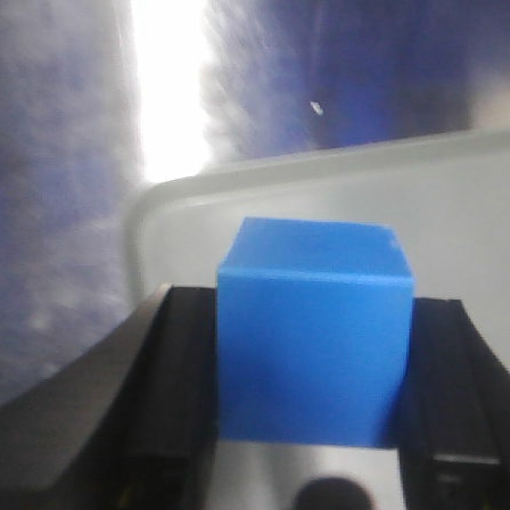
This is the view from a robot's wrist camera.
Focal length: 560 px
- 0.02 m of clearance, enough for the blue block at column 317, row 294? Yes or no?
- no
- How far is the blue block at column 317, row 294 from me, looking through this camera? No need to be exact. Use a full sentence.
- The camera sees the blue block at column 317, row 294 at a depth of 9 cm.
